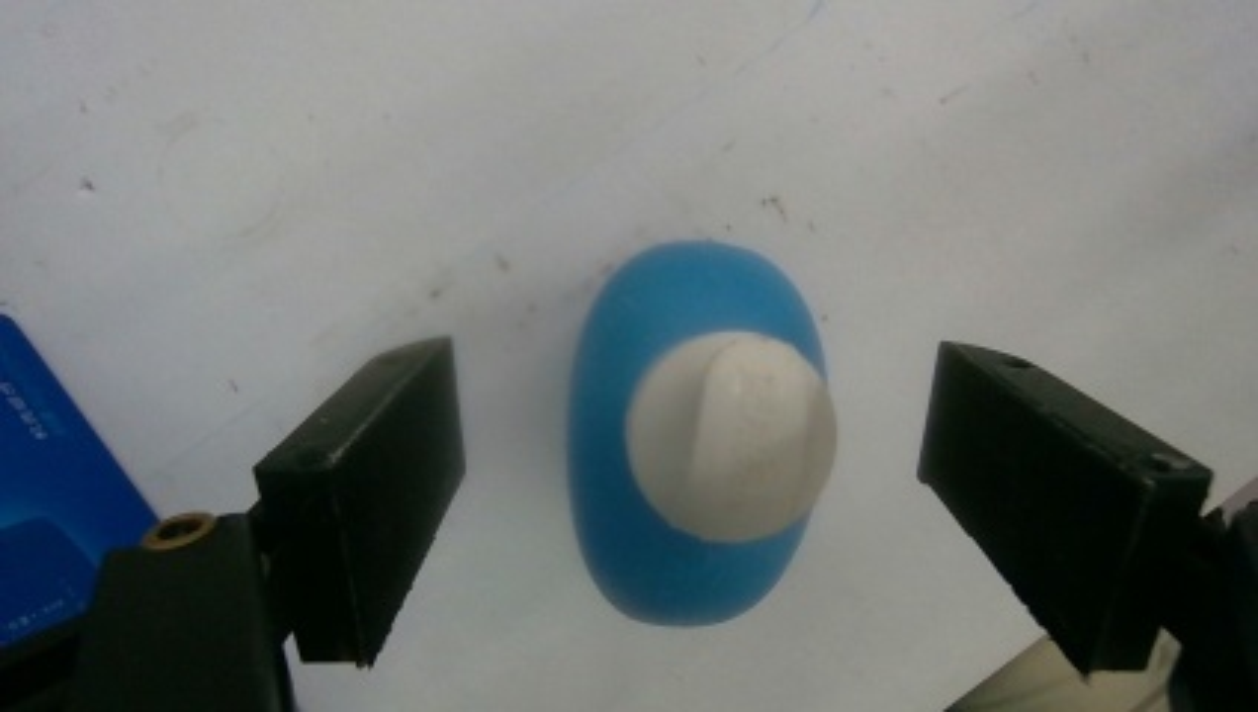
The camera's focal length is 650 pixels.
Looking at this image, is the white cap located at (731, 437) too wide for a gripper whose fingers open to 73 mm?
No

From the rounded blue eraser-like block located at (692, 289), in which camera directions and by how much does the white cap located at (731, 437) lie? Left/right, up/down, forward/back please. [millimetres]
right 2; down 24; back 30

